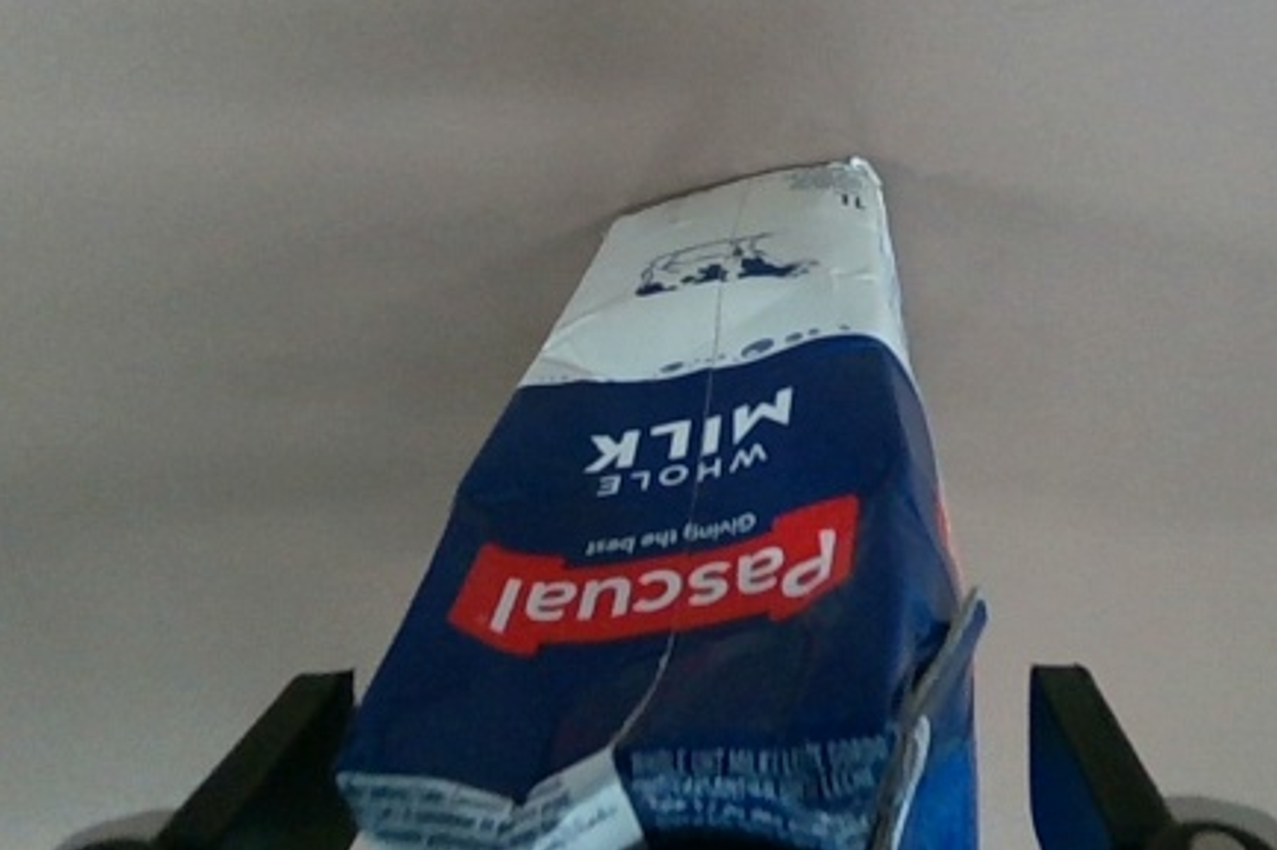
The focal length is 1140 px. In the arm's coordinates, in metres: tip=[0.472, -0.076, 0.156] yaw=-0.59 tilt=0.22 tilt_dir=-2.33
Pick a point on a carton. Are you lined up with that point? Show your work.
Carton: pixel (707, 625)
Spot straight below the gripper: (693, 686)
Gap right in the picture ≈ 0.004 m
Gap up in the picture ≈ 0.022 m
Picture right, in the arm's axes = (cos(yaw), sin(yaw)) = (cos(-0.59), sin(-0.59)) = (0.831, -0.556)
Picture up, in the arm's axes = (-sin(yaw), cos(yaw)) = (0.556, 0.831)
Move = gap right × picture right + gap up × picture up = 0.004 × (0.831, -0.556) + 0.022 × (0.556, 0.831) = (0.016, 0.016) m
New position = tip + move = (0.472, -0.076) + (0.016, 0.016) = (0.488, -0.060) m
Length of the move = √(0.016² + 0.016²) = 0.023 m
Lined up (within 0.02 m)? 0.023 ≥ 0.02, so no
